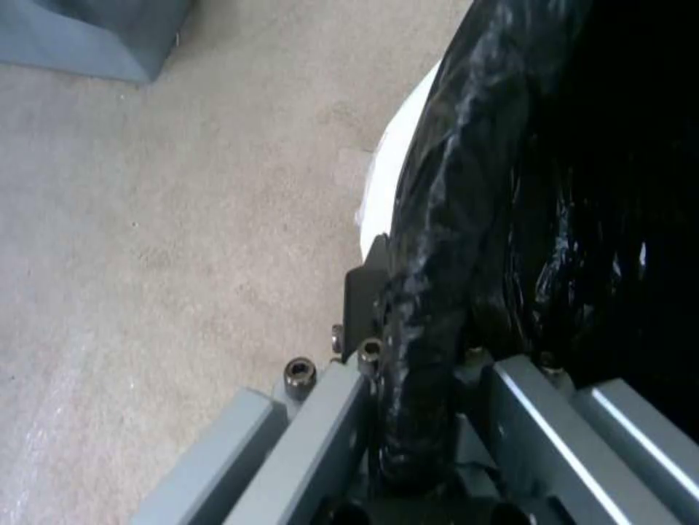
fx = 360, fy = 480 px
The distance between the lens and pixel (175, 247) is 20.6 in.
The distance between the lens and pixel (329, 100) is 21.1 in.
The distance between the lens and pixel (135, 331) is 19.7 in.
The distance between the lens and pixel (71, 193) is 23.7 in.
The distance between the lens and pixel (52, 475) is 18.3 in.
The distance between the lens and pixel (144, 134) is 23.7 in.
